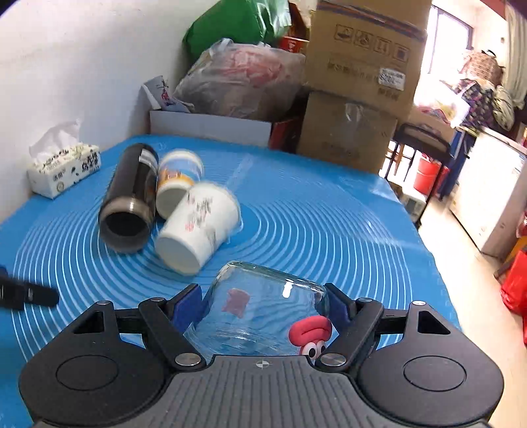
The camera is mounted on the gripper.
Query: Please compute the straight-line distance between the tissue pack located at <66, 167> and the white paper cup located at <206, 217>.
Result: 30.7 cm
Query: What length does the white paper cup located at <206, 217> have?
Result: 9.7 cm
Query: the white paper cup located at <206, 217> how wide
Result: 5.6 cm
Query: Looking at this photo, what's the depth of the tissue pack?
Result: 30.7 cm
